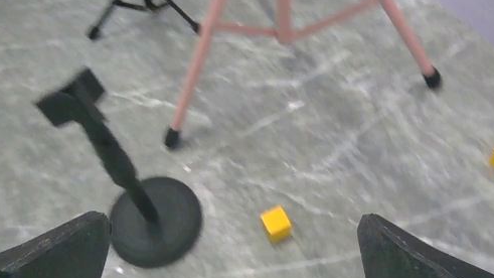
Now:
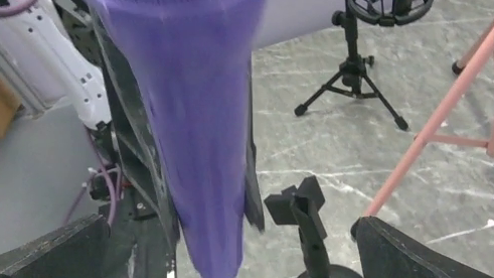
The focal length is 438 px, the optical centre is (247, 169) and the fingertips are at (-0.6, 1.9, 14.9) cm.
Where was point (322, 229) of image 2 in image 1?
[105, 124]
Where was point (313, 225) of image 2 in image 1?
[90, 117]
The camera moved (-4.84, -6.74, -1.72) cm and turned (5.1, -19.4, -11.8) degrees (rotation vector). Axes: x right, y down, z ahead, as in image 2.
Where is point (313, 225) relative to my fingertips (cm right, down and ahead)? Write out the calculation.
Match in image 1: (90, 117)
Lens distortion: small
Without the rotation = (90, 117) rotated by (-5.1, 19.4, 11.8) degrees = (253, 144)
Disparity in y = 144 − 225 = -81 px
Pixels from centre = 144 − 169 = -25 px
Depth = (focal length × move down − pixels from centre × move ahead) ÷ disparity = (438 × (-6.74) − (-25) × (-1.72)) ÷ (-81) = (-2952.12 − 43) ÷ (-81) = -2995.12 ÷ (-81) = 37.0 cm
Right of the camera = (x − centre x) × depth ÷ focal length = (313 − 247) × 37.0 ÷ 438 = 5.6 cm
Down from the camera = (y − centre y) × depth ÷ focal length = (225 − 169) × 37.0 ÷ 438 = 4.7 cm
Offset = (right, down, depth) − fingertips = (5.6, 4.7, 37.0) − (-0.6, 1.9, 14.9) = (6.2, 2.8, 22.1) cm
If I closed now, would that point be between the fingertips? no
